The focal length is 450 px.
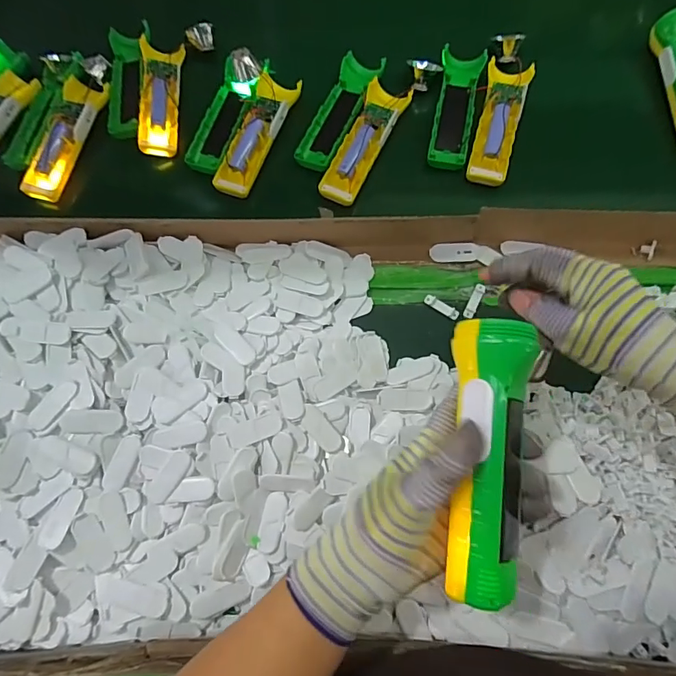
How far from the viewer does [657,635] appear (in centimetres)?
35.3

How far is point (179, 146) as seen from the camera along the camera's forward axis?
1.812 feet

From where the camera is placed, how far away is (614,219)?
0.452 metres

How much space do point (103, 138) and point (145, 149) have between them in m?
0.070

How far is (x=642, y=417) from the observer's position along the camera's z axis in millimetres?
401

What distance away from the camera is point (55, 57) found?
0.568 metres

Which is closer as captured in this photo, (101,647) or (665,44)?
(101,647)

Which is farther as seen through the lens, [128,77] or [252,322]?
[128,77]

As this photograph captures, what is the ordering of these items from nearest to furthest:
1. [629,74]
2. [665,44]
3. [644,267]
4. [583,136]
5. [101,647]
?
[101,647]
[644,267]
[665,44]
[629,74]
[583,136]

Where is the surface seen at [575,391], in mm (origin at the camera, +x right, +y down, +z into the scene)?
(225, 50, 428)

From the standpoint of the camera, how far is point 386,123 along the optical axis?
0.522 m

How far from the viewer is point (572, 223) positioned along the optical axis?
1.493 feet

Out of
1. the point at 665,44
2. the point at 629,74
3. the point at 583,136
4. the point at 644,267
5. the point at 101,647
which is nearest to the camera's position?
the point at 101,647

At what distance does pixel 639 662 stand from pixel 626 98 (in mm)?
867

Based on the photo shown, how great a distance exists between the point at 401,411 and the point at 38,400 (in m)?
0.317

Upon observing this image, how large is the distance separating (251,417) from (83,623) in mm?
209

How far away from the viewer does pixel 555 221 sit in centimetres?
45.3

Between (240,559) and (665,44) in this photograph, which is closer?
(240,559)

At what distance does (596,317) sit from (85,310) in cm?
42.6

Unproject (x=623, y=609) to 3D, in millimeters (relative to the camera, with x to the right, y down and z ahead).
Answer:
(218, 207, 344)

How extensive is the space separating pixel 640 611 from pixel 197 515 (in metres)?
0.357

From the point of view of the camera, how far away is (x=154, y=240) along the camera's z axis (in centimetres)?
45.5

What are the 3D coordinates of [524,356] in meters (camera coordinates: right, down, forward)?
(0.114, 0.012, 0.277)
